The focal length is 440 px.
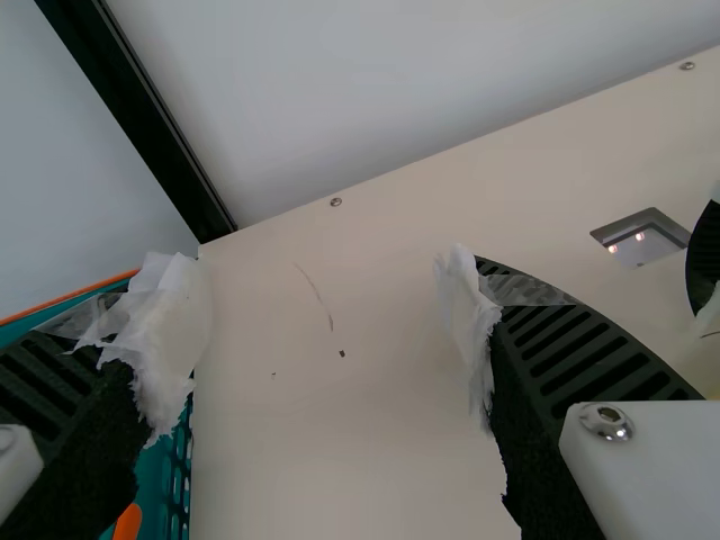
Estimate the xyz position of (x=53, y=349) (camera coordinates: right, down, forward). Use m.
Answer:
(-0.063, 0.018, 0.090)

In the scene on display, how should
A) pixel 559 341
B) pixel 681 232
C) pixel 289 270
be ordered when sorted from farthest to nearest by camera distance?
pixel 289 270 → pixel 681 232 → pixel 559 341

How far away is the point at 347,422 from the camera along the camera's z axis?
1.002ft

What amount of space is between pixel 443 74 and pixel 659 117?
228mm

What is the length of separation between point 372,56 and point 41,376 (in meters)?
0.46

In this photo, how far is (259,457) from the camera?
304 millimetres

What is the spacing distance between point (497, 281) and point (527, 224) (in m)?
0.31

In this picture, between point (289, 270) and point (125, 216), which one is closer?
point (289, 270)

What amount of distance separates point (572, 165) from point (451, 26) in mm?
198

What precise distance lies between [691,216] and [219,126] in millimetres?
451

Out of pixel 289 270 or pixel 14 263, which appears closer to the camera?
pixel 289 270

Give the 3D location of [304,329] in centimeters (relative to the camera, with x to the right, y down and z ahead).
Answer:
(-4.7, 5.6, 37.2)

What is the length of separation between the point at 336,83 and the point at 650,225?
333 mm

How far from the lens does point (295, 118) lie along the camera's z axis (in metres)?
0.49

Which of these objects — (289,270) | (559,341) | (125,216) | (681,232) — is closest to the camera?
(559,341)

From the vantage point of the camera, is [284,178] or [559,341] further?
[284,178]

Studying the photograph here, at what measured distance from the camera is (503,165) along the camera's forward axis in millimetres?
454

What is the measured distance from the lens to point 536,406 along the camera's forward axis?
0.07 meters

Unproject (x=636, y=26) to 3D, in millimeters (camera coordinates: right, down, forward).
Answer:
(326, -279, 513)

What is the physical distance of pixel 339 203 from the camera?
479mm

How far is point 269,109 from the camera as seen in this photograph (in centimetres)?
47.5

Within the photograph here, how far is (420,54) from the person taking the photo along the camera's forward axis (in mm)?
479

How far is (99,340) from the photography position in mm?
92
